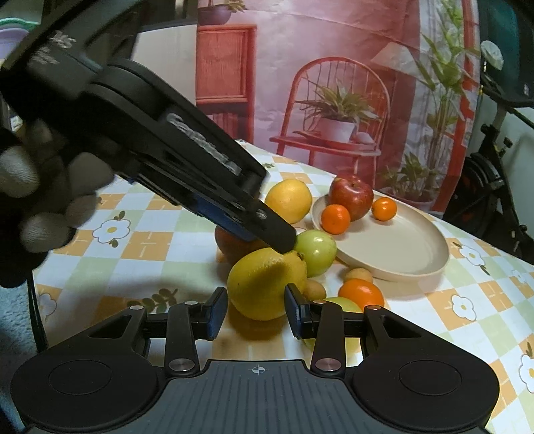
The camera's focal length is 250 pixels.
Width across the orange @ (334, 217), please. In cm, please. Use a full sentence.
The span of the orange @ (334, 217) from edge to edge is 3.7 centimeters.

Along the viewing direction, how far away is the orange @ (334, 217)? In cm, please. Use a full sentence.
The orange @ (334, 217) lies at roughly 28.9 centimeters from the camera.

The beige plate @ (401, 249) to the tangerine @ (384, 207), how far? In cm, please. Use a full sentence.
The estimated distance from the tangerine @ (384, 207) to the beige plate @ (401, 249) is 7.1 centimeters.

